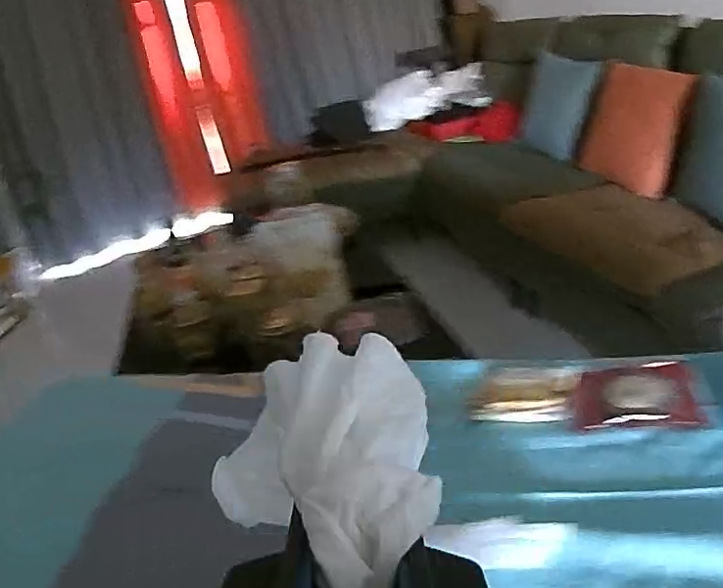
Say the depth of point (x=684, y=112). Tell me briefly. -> Point (x=684, y=112) sits 1.497 metres from the camera.
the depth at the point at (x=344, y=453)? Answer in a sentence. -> Along the camera's viewing axis, the point at (x=344, y=453) is 0.112 metres out.
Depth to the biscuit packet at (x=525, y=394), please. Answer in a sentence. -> Judging by eye, the biscuit packet at (x=525, y=394) is 0.364 metres from the camera.
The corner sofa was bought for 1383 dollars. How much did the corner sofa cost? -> 1383 dollars
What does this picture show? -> A gripper holds a crumpled white tissue over a table with a teal covering, with a cluttered low table, a green and brown corner sofa and curtains in the blurry background.
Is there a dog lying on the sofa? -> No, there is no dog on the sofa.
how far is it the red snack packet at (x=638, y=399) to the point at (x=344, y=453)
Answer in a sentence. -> Taking depth into account, the red snack packet at (x=638, y=399) and the point at (x=344, y=453) are 0.286 metres apart.
